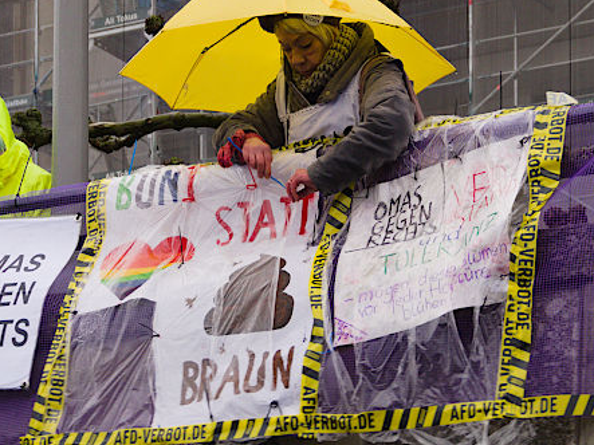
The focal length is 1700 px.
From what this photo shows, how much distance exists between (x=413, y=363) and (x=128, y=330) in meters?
1.27

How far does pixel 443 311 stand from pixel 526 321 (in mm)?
285

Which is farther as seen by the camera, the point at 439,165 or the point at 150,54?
the point at 150,54

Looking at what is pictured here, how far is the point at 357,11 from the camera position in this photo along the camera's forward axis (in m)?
6.36

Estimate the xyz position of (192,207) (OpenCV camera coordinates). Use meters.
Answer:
(-0.40, -0.06, 6.44)

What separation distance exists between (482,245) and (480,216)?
0.13 m

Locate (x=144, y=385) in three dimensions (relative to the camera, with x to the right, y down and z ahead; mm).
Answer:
(-547, 583, 6068)

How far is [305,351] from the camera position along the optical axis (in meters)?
5.69

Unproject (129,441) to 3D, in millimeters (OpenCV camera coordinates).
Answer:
(-593, 777, 6001)

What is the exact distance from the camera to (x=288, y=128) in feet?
21.0

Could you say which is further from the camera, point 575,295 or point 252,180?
point 252,180

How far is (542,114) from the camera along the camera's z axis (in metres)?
5.63

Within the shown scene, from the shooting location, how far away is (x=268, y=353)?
5.78 m

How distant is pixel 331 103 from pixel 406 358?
1227mm

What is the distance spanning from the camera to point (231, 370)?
586cm

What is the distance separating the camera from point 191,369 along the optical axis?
5.96 m

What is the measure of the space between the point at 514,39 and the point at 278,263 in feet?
36.9

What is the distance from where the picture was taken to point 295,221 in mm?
6110

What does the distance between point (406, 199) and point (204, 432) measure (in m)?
1.06

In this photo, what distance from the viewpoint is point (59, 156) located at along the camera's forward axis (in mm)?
7895
